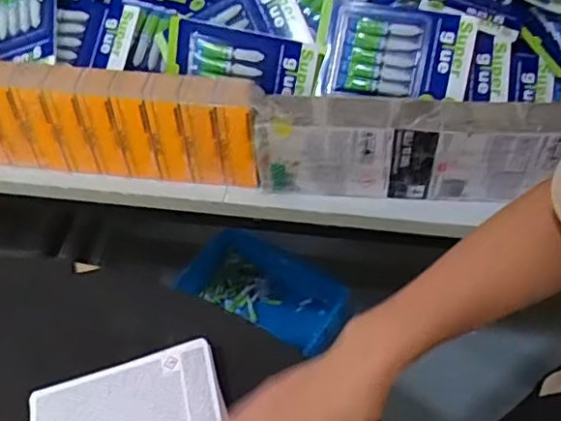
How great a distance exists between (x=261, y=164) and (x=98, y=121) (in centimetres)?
18.8

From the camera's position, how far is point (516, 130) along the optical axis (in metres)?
0.600

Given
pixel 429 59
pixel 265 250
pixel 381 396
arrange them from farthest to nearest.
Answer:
pixel 265 250
pixel 429 59
pixel 381 396

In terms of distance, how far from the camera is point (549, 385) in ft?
1.756

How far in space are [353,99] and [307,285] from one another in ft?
3.040

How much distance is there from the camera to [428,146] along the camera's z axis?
2.034ft

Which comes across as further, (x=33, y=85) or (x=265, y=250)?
(x=265, y=250)

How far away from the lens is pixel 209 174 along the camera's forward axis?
70.9 cm

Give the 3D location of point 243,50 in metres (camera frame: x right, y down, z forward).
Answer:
(-0.041, -0.174, 0.676)

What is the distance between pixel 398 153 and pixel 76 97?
0.348 meters

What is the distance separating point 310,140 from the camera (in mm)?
635

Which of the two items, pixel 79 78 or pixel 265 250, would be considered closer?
pixel 79 78

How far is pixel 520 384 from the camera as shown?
1367 millimetres

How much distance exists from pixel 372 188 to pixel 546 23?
274mm

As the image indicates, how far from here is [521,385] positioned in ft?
4.485

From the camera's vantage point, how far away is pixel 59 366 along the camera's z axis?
0.579m

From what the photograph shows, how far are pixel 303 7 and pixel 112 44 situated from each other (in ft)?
0.751

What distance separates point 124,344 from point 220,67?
0.315 meters

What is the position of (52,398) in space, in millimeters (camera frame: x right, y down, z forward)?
(-208, 171, 562)

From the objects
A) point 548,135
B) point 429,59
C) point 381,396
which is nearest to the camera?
point 381,396

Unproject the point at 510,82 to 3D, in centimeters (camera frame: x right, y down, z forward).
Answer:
(25.3, -14.1, 68.1)

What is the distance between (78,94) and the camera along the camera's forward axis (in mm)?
665
